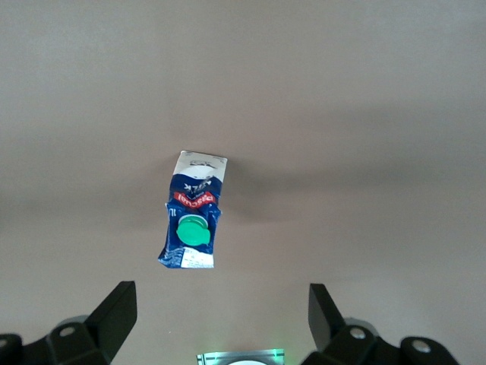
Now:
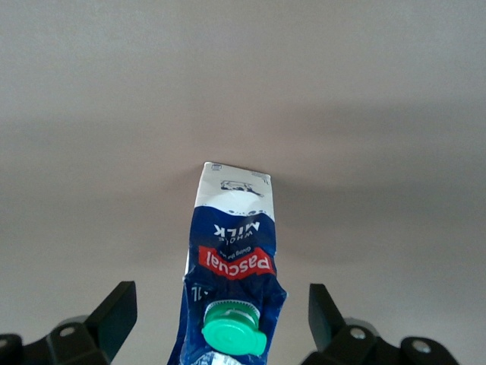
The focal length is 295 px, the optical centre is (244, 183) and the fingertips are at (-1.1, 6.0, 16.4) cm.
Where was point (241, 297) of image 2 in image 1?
[197, 214]
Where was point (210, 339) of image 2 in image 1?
[181, 236]
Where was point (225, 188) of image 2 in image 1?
[192, 164]
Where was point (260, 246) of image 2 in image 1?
[209, 191]
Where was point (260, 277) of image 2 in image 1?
[207, 205]
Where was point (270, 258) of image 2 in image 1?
[215, 197]
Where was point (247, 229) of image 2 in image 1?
[203, 184]
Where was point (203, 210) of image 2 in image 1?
[178, 176]
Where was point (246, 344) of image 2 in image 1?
[200, 237]
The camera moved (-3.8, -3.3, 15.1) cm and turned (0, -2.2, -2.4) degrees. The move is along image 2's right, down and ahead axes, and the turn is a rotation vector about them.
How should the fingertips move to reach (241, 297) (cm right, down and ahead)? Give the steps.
Same point in image 1: (197, 214)
Lens distortion: small
With the camera's turn undone = (197, 214) rotated by (0, 2.2, 2.4) degrees = (207, 212)
Shift in y = 212 - 297 = -85 px
Pixels from centre = 212 - 183 = 29 px
Depth = (focal length * move down - pixels from centre * move ahead) / shift = (295 * (-3.3) - 29 * 15.1) / (-85) = (-973.5 - 437.9) / (-85) = -1411.4 / (-85) = 16.6 cm
Right of the camera = (x - centre x) * depth / focal length = (241 - 244) * 16.6 / 295 = -0.2 cm
Down from the camera = (y - centre y) * depth / focal length = (297 - 183) * 16.6 / 295 = 6.4 cm
Offset = (right, down, depth) - fingertips = (-0.2, 6.4, 16.6) - (-1.1, 6.0, 16.4) = (0.9, 0.4, 0.2) cm
Between the fingers? yes
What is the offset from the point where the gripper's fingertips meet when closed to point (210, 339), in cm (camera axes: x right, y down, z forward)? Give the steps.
Same point in image 1: (181, 236)
Lens distortion: small
With the camera's turn undone = (181, 236) rotated by (0, 2.2, 2.4) degrees = (191, 233)
Shift in y = 233 - 339 = -106 px
Pixels from centre = 233 - 183 = 50 px
Depth = (focal length * move down - pixels from centre * move ahead) / shift = (295 * (-3.3) - 50 * 15.1) / (-106) = (-973.5 - 755) / (-106) = -1728.5 / (-106) = 16.3 cm
Right of the camera = (x - centre x) * depth / focal length = (210 - 244) * 16.3 / 295 = -1.9 cm
Down from the camera = (y - centre y) * depth / focal length = (339 - 183) * 16.3 / 295 = 8.6 cm
Offset = (right, down, depth) - fingertips = (-1.9, 8.6, 16.3) - (-1.1, 6.0, 16.4) = (-0.8, 2.6, -0.1) cm
Between the fingers? no
